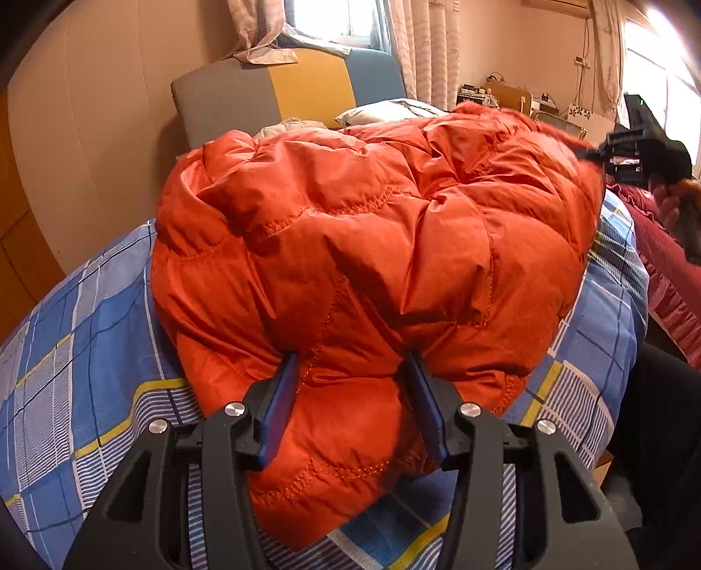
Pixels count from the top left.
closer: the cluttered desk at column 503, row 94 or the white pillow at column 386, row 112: white pillow
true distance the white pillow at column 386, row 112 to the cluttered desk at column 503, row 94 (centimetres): 167.9
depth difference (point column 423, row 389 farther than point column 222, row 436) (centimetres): 2.8
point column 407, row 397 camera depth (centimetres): 10.7
